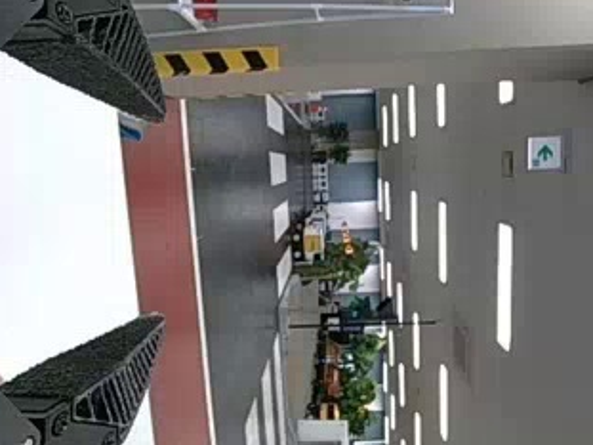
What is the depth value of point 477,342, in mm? 4982 mm
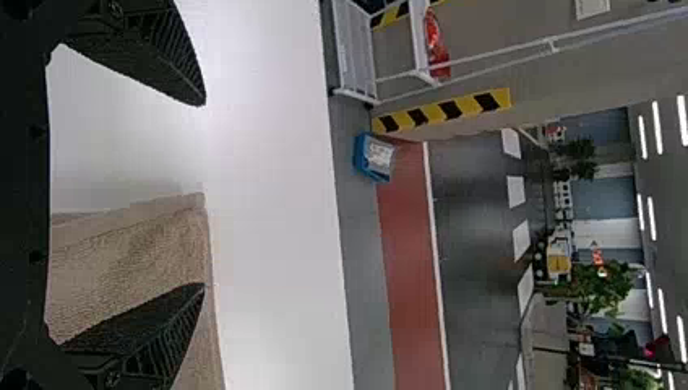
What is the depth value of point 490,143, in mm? 5207 mm
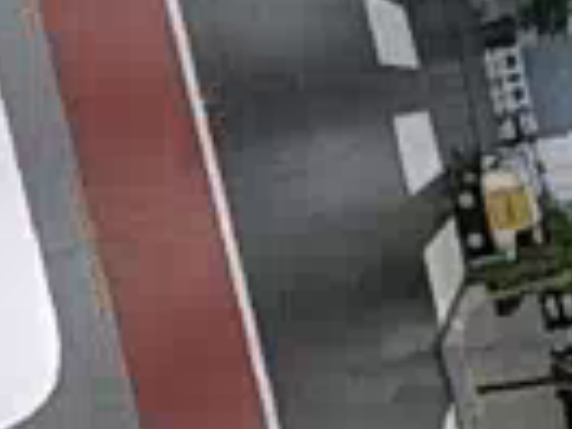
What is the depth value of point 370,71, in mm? 6267 mm
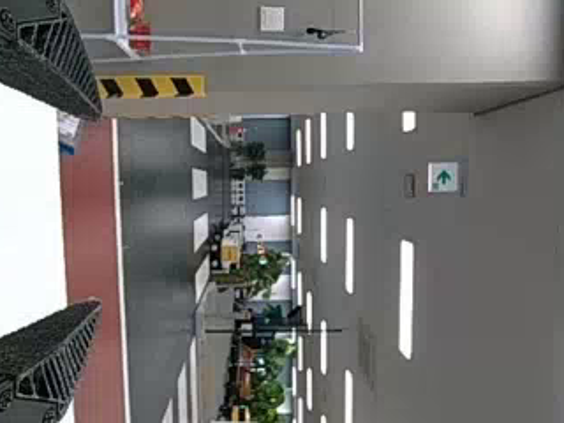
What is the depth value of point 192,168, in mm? 6698 mm
